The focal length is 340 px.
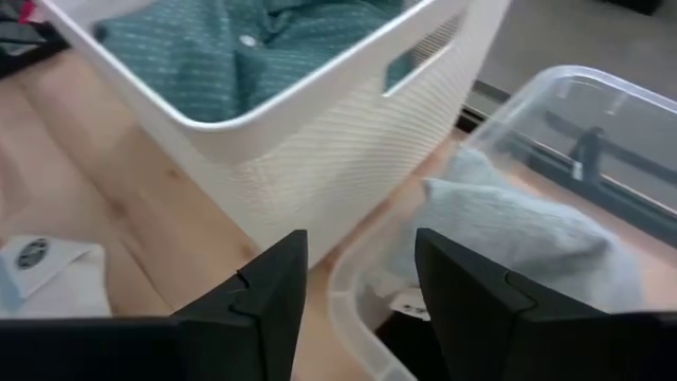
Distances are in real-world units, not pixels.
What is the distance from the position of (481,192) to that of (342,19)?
0.646 ft

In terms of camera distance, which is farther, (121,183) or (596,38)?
(596,38)

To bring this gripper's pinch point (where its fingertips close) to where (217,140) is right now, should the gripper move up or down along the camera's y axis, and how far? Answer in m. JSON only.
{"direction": "up", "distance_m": 0.039}

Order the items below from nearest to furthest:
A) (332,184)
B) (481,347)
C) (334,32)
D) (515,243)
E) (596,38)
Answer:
(481,347) → (515,243) → (332,184) → (334,32) → (596,38)

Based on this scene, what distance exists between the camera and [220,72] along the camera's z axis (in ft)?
0.784

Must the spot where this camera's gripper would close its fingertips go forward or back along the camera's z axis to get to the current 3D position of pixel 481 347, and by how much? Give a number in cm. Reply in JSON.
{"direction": "back", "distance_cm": 4.1}

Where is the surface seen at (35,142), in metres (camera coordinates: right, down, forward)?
(-0.390, -0.062, 0.442)

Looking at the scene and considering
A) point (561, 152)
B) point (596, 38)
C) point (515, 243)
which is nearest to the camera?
point (515, 243)

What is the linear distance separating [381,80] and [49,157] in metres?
0.447

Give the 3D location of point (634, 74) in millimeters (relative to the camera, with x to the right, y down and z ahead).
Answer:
(1488, -576, 1707)

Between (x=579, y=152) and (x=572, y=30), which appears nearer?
(x=579, y=152)

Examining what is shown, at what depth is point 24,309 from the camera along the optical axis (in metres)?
0.315

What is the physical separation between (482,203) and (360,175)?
111 mm

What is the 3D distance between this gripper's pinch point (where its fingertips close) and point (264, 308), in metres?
0.051

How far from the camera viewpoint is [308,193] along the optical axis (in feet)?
0.715

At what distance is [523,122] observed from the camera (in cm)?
26.3

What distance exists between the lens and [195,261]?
338 mm

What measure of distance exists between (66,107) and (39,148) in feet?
0.251

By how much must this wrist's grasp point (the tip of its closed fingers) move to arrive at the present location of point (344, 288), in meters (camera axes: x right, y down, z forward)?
(-0.004, 0.062, 0.174)

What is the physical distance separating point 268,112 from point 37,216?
38.6 cm

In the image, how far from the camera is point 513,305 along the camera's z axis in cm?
6.1

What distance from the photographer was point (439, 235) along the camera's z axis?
9.8 centimetres

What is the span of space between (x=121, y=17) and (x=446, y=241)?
0.271m

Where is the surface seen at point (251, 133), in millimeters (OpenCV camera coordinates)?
(-35, -23, 143)

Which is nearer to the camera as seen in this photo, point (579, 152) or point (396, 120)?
point (396, 120)

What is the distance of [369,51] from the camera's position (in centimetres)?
16.8

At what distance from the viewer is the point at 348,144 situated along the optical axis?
216 millimetres
